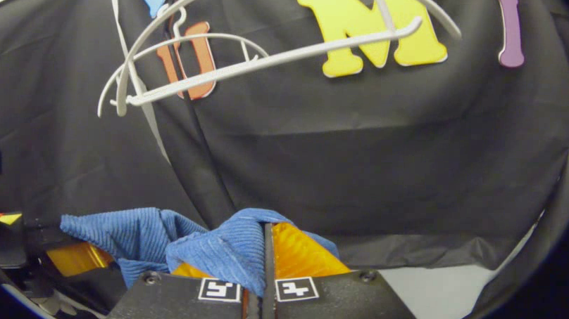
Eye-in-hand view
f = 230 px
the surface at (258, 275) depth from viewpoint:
8 centimeters
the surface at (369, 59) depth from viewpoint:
52 centimeters
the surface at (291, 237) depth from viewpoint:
11 centimeters
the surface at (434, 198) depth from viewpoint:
70 centimeters
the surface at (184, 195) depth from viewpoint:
107 centimeters
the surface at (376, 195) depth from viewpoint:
76 centimeters
